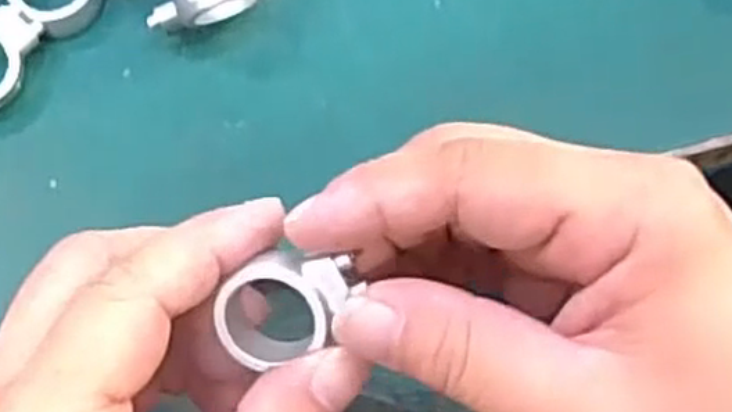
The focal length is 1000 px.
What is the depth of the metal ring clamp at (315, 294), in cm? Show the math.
Edge pixels: (219, 287), (362, 287)
Actual span ≈ 3.1 cm
Span in the image = 362 - 219 = 143 px
Distance = focal length × actual span / span in the image = 1000 × 3.1 / 143 = 21.7 cm
